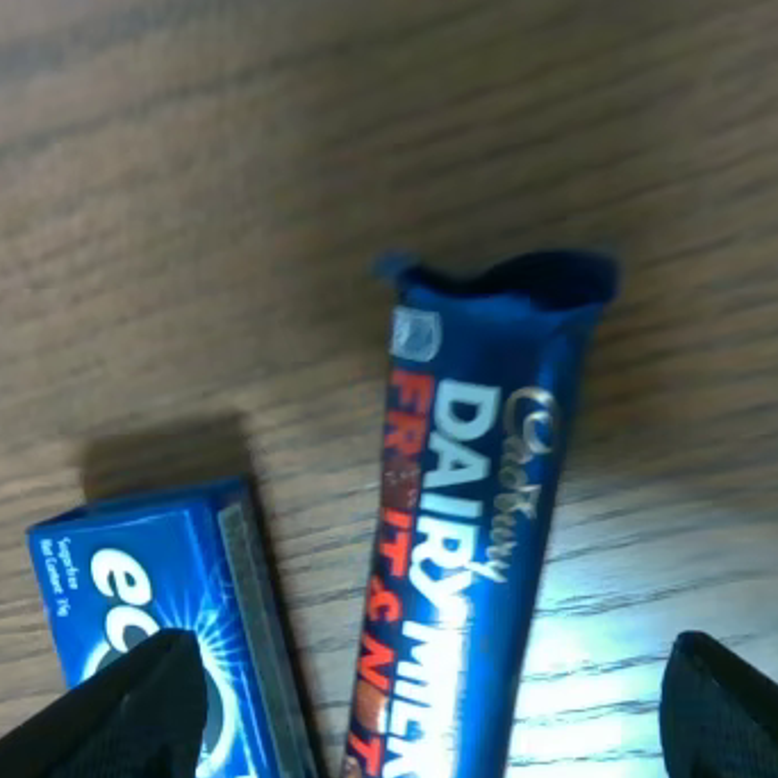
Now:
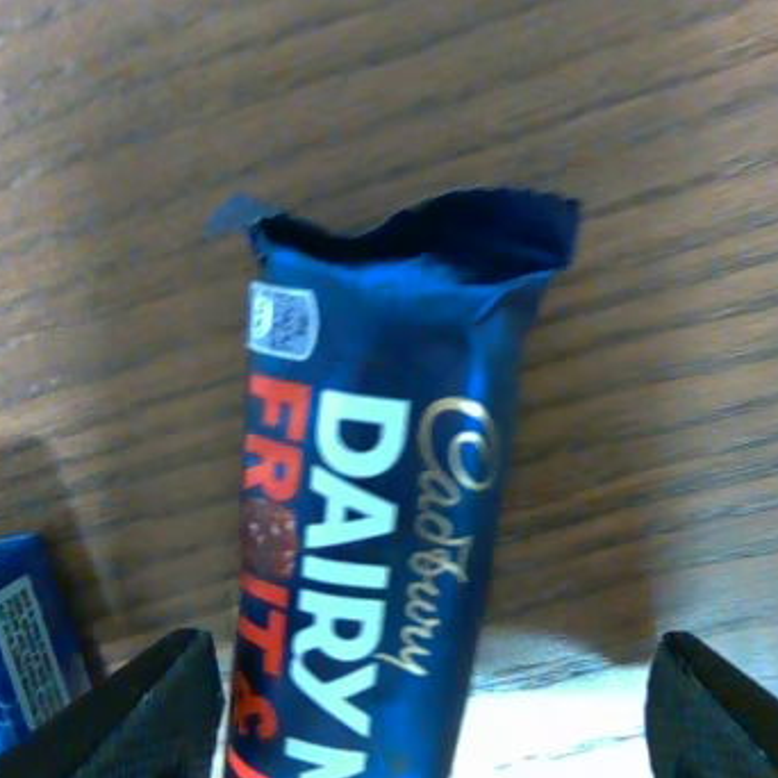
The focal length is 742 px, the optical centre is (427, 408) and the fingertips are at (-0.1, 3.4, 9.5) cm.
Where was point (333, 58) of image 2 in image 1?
[463, 157]
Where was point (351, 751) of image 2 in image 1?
[450, 632]
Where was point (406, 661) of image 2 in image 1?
[490, 572]
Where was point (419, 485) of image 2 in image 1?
[503, 447]
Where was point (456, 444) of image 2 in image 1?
[529, 420]
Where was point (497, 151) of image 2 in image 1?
[575, 220]
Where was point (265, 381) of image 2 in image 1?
[402, 374]
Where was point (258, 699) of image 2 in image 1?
[386, 594]
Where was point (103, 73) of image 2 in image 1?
[308, 166]
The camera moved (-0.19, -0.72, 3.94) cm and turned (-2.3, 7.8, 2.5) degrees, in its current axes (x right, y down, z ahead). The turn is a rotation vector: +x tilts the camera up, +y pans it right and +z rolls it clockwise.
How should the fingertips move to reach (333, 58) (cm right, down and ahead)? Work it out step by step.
In image 1: (463, 157)
Lens distortion: small
Without the rotation = (463, 157) rotated by (2.3, -7.8, -2.5) degrees = (350, 123)
Parallax in y = 123 - 58 = 65 px
Pixels from centre = 123 - 408 = -285 px
Depth = (focal length * move down - pixels from centre * move ahead) / parallax = (742 * (-0.72) - (-285) * 3.94) / 65 = (-534.24 - (-1122.9)) / 65 = 588.66 / 65 = 9.1 cm
Right of the camera = (x - centre x) * depth / focal length = (333 - 427) * 9.1 / 742 = -1.2 cm
Down from the camera = (y - centre y) * depth / focal length = (58 - 408) * 9.1 / 742 = -4.3 cm
From the fingertips = (right, down, depth) - fingertips = (-1.2, -4.3, 9.1) - (-0.1, 3.4, 9.5) = (-1.1, -7.7, -0.4) cm
Would the fingertips close on that exact spot? no
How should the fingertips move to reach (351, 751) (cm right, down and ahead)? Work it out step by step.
In image 1: (450, 632)
Lens distortion: small
Without the rotation = (450, 632) rotated by (2.3, -7.8, -2.5) degrees = (358, 602)
Parallax in y = 602 - 751 = -149 px
Pixels from centre = 602 - 408 = 194 px
Depth = (focal length * move down - pixels from centre * move ahead) / parallax = (742 * (-0.72) - 194 * 3.94) / (-149) = (-534.24 - 764.36) / (-149) = -1298.6 / (-149) = 8.7 cm
Right of the camera = (x - centre x) * depth / focal length = (351 - 427) * 8.7 / 742 = -0.9 cm
Down from the camera = (y - centre y) * depth / focal length = (751 - 408) * 8.7 / 742 = 4.0 cm
From the fingertips = (right, down, depth) - fingertips = (-0.9, 4.0, 8.7) - (-0.1, 3.4, 9.5) = (-0.8, 0.6, -0.8) cm
Would the fingertips close on that exact spot? yes
